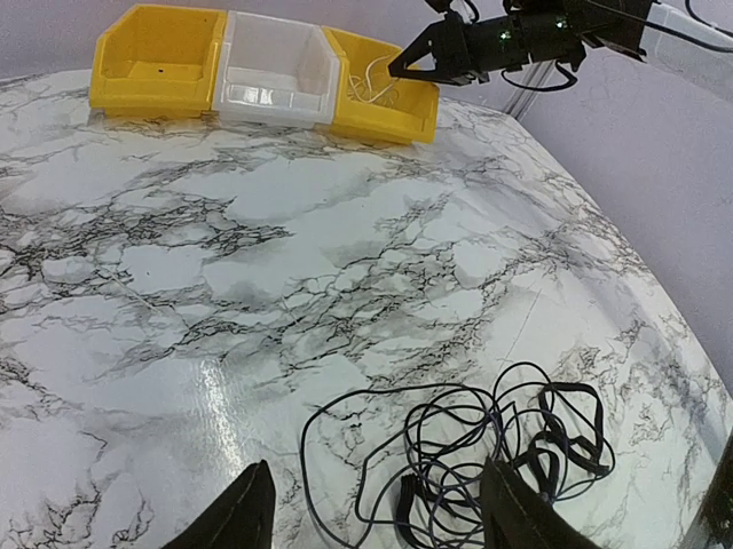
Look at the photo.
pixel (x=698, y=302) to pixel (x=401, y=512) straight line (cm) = 61.5
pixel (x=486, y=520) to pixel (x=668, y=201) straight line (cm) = 67.1
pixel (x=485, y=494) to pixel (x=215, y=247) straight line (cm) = 22.9
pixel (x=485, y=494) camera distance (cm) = 8.8
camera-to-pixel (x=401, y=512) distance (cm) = 18.0
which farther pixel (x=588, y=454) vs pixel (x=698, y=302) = pixel (x=698, y=302)
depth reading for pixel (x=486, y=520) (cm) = 8.4
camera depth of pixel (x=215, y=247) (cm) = 25.2
